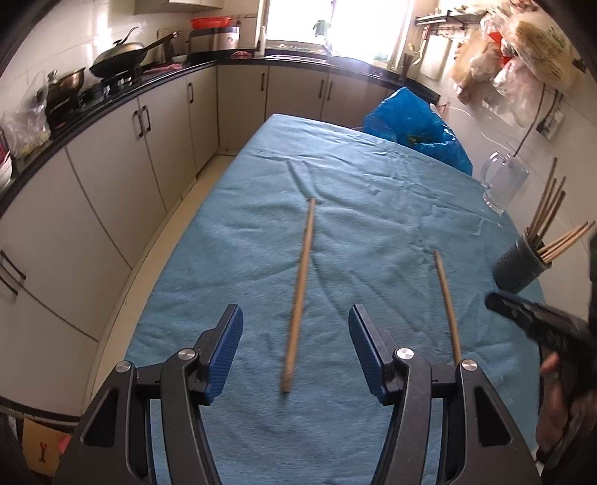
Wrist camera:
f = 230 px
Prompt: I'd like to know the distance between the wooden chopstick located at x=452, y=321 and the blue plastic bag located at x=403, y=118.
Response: 29 inches

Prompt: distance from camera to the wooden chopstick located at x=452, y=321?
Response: 9 inches

